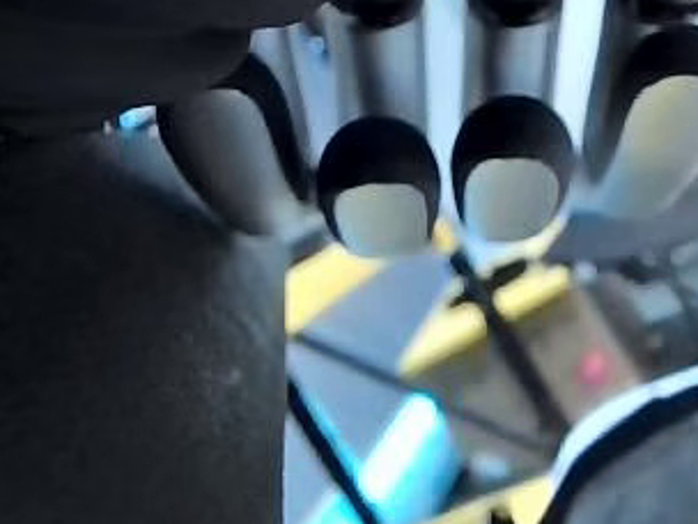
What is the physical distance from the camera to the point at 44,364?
0.08 meters

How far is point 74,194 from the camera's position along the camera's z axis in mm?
87

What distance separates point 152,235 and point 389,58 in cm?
5.0

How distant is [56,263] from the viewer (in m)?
0.08

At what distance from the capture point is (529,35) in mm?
106

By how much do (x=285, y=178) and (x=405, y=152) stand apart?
21mm

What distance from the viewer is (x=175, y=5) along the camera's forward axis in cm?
6.4

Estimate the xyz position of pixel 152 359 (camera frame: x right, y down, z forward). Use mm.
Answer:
(-24, 12, 88)

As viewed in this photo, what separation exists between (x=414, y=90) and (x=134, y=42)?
0.207ft

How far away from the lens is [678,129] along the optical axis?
0.314 feet

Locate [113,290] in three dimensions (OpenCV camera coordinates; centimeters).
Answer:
(-2.8, 0.3, 8.6)

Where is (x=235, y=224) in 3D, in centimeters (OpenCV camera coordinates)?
(-1.8, -0.6, 11.3)

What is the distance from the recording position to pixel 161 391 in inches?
3.43

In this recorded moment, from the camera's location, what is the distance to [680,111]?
9.3 centimetres

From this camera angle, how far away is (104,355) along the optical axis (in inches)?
3.25

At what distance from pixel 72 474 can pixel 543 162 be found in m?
0.08
